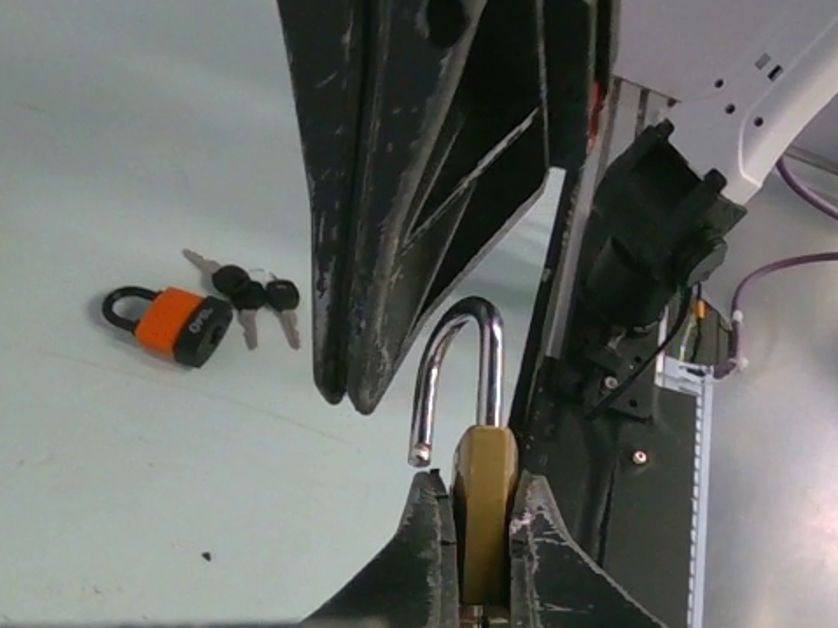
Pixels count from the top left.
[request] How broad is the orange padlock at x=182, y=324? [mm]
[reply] around 41 mm
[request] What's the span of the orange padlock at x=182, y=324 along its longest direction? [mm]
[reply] around 74 mm
